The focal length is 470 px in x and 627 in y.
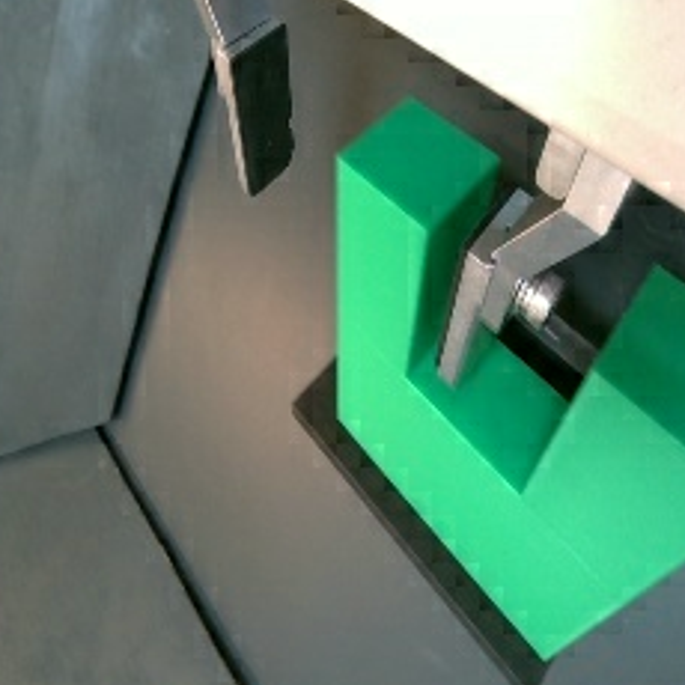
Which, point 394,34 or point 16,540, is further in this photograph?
point 16,540

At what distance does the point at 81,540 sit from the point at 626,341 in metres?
0.338

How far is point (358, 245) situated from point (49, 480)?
1.033 ft

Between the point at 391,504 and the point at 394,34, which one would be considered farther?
the point at 394,34

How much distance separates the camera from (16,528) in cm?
31.8

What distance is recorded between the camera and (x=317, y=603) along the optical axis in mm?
246

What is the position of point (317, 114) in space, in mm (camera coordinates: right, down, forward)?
(-13, -86, 234)

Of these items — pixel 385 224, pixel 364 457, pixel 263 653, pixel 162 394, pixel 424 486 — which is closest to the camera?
pixel 385 224

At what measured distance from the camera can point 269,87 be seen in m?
0.149

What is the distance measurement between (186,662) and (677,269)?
291mm

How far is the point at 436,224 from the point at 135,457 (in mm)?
294

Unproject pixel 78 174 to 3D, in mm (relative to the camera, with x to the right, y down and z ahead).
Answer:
(-161, -77, 277)

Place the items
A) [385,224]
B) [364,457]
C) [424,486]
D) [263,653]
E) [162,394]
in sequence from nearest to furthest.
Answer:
[385,224] < [424,486] < [364,457] < [263,653] < [162,394]

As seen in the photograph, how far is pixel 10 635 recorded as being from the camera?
0.289 meters

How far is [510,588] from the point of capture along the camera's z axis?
151 mm

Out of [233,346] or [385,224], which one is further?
[233,346]

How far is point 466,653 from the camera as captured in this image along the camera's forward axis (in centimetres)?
20.3

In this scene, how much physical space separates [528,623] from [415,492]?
0.048 meters

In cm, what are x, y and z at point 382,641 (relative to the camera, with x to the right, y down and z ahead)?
(2.0, 11.0, 22.6)

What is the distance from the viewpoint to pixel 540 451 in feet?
0.433

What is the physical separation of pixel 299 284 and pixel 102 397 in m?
0.178

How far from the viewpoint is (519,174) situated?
0.608ft

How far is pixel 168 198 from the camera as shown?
0.288 m
